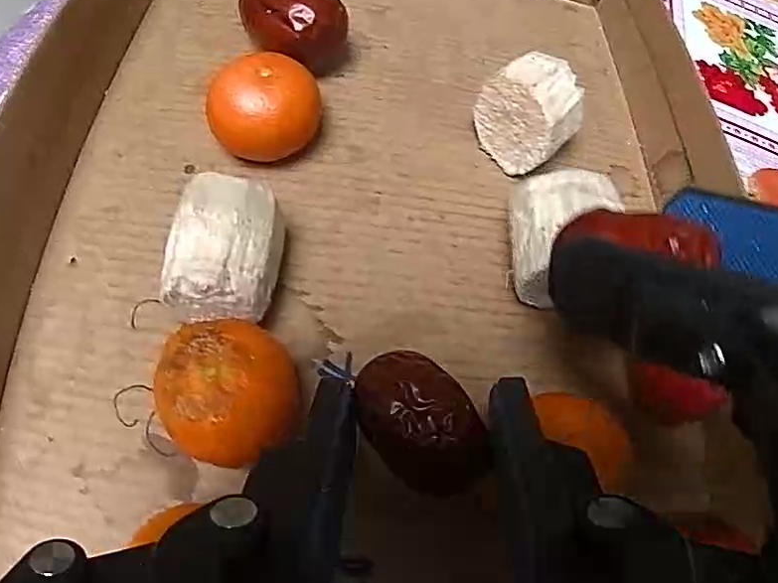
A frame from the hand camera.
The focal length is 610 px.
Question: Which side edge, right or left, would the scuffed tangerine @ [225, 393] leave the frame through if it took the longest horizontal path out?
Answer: right

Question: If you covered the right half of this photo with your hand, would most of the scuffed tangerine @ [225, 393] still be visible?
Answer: yes

